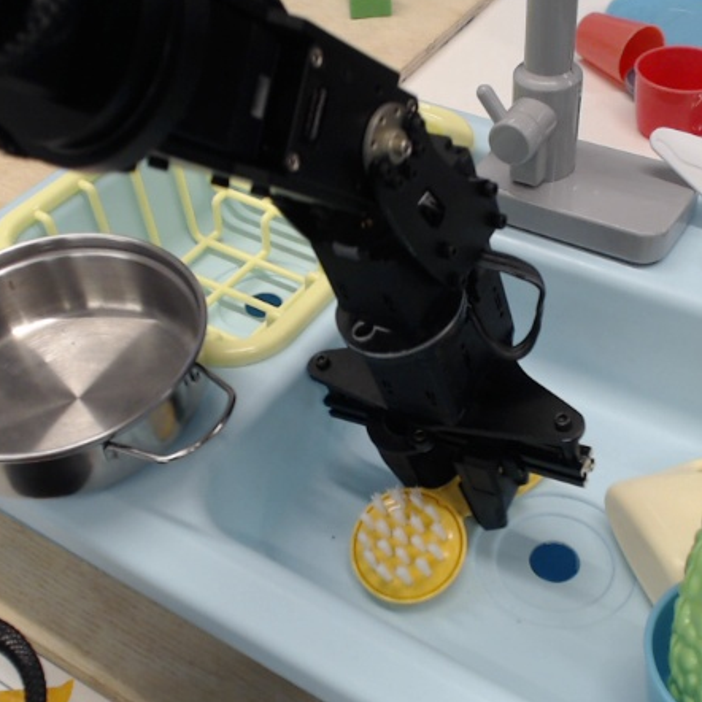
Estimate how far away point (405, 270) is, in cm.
26.0
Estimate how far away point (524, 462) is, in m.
0.321
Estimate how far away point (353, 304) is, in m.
0.281
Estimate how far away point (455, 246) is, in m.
0.263
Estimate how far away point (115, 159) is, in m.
0.170
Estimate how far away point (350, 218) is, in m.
0.265
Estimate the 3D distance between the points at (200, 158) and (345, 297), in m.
0.094
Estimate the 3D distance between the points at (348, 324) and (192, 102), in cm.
12.6
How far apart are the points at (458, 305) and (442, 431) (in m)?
0.066
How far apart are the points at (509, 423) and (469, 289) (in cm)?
4.5
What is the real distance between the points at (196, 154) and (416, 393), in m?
0.132
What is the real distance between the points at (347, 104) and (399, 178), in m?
0.025
